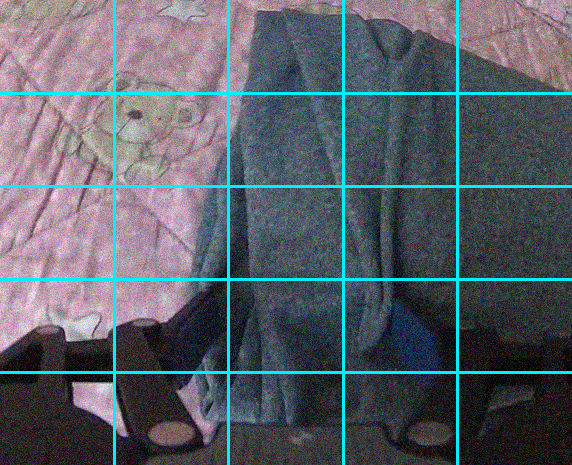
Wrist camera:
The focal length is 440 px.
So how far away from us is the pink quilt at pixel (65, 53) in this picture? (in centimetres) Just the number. 19.1
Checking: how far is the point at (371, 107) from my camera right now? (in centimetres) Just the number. 16.7
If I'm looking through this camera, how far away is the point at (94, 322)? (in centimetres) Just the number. 15.6
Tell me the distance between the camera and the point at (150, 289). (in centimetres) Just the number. 16.7
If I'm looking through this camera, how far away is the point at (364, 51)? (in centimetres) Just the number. 18.1
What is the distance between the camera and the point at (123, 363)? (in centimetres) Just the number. 8.1
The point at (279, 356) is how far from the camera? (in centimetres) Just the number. 13.9
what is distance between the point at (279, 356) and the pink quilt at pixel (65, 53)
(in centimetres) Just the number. 18.3
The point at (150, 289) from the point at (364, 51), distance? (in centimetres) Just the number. 13.9
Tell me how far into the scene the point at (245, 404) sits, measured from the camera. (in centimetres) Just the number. 14.3
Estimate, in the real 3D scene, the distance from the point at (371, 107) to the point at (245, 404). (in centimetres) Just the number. 12.4
